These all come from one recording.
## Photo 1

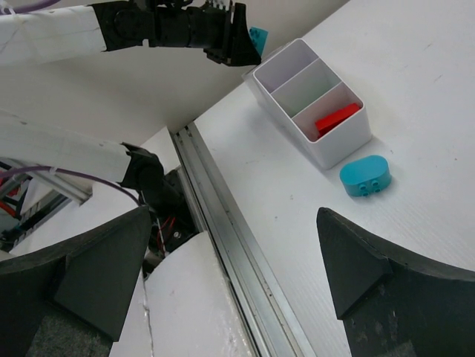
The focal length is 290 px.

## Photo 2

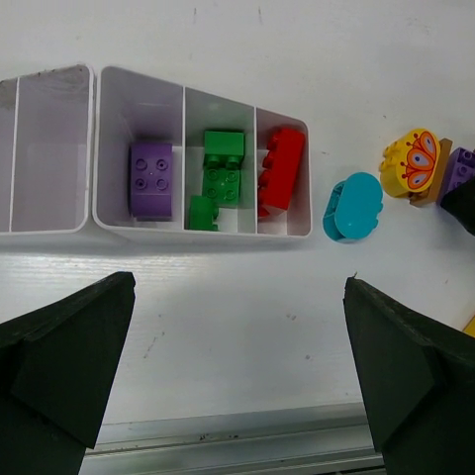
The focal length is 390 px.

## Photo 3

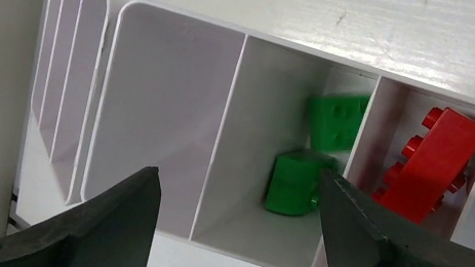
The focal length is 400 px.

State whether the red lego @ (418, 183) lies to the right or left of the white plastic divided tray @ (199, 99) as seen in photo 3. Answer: Right.
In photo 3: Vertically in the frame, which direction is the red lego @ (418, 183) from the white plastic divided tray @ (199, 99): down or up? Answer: Down.
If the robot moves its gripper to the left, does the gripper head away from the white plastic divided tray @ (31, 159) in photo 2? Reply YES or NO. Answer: NO.
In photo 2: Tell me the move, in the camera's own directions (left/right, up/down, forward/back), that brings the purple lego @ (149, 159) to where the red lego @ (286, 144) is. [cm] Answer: 10.8 centimeters to the right / 1.0 centimeters up / 0.6 centimeters back.
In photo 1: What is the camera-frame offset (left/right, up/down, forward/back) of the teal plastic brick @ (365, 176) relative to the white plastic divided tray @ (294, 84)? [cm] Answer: 8.1 centimeters to the right / 14.1 centimeters down / 6.9 centimeters back.
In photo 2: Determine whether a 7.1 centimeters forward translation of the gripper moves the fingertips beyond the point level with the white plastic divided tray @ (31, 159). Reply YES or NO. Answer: NO.
